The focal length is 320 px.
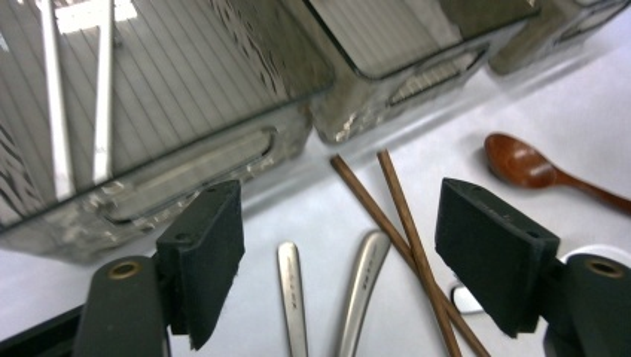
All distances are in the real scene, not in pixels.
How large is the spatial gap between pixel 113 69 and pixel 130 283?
0.668 feet

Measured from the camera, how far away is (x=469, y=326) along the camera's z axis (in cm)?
20.3

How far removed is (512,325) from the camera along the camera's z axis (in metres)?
0.072

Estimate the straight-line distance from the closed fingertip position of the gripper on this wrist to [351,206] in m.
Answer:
0.104

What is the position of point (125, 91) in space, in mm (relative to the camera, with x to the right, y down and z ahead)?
(-124, -57, 210)

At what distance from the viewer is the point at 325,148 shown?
0.228 meters

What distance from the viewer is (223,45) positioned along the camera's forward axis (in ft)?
0.781

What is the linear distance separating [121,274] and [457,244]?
84mm

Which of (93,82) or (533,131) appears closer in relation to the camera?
(93,82)

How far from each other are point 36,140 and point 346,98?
0.595 feet

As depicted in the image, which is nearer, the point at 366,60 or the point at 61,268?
the point at 61,268

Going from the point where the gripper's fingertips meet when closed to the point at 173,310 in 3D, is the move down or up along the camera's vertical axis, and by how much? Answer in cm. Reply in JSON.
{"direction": "down", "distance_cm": 2.1}

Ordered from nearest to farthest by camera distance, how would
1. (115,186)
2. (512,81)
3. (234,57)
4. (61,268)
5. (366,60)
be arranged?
(115,186), (61,268), (234,57), (366,60), (512,81)

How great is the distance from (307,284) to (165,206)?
0.299 feet

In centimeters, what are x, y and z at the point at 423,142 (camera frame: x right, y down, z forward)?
(8.3, -2.8, 24.7)

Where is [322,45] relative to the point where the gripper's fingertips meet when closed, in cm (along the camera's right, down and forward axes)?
(-0.6, -7.5, 4.9)

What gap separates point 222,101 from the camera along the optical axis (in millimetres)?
222

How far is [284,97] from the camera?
22.1cm

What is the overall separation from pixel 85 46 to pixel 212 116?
0.097m

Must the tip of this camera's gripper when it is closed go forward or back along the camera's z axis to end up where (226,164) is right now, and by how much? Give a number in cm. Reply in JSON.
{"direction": "forward", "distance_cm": 4.7}

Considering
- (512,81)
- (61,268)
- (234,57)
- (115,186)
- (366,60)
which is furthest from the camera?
(512,81)

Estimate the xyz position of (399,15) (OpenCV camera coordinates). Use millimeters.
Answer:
(76, -148, 291)

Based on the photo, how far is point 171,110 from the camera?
0.694 ft

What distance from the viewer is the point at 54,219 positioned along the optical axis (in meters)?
0.113

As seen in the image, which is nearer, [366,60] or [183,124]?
[183,124]

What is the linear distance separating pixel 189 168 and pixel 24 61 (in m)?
0.159

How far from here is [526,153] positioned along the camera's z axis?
0.799ft
